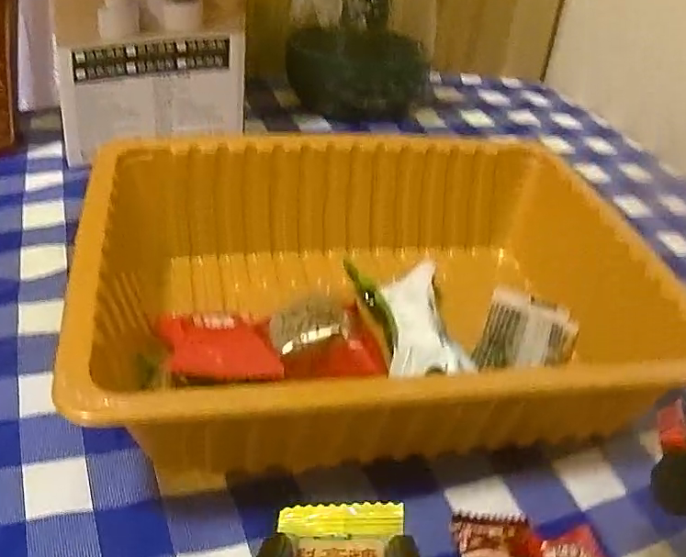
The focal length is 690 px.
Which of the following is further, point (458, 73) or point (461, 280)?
point (458, 73)

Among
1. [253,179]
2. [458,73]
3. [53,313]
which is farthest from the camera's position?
[458,73]

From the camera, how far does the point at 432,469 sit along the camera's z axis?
0.276m

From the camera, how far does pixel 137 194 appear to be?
1.181ft

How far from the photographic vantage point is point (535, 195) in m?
0.408

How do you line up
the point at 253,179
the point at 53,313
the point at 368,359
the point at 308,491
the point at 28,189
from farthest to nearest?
1. the point at 28,189
2. the point at 253,179
3. the point at 53,313
4. the point at 368,359
5. the point at 308,491

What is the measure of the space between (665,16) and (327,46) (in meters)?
0.344

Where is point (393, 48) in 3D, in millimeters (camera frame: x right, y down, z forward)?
(41, -192, 544)

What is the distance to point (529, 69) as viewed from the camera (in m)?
0.764

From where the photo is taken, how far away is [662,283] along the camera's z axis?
30.3 centimetres

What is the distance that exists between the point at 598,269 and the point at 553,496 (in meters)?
0.135

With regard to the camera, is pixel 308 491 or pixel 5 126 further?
pixel 5 126

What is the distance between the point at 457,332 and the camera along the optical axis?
354mm

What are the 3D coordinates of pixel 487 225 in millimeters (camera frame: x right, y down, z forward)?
(89, -34, 420)

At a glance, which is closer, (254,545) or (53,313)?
(254,545)

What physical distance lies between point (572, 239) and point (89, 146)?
13.20 inches

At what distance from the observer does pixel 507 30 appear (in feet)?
2.365

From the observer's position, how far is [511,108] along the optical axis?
2.206ft

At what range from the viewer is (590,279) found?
353mm

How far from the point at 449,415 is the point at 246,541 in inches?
3.52

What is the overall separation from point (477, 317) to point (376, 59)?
0.270 meters

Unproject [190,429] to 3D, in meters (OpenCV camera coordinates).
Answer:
(-0.053, 0.052, 0.229)

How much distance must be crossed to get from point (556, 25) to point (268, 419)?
2.221 feet
